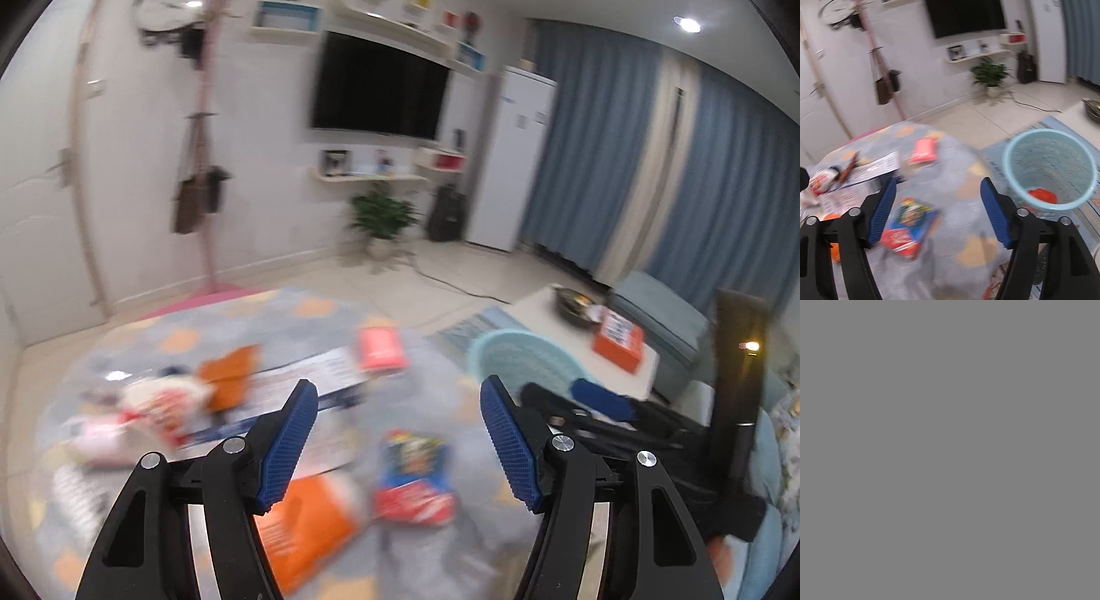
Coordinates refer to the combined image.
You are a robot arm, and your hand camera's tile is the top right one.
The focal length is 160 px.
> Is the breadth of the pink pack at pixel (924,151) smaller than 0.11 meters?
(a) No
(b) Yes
(b)
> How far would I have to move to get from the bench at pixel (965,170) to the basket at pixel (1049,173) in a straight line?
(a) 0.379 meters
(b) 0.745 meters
(a)
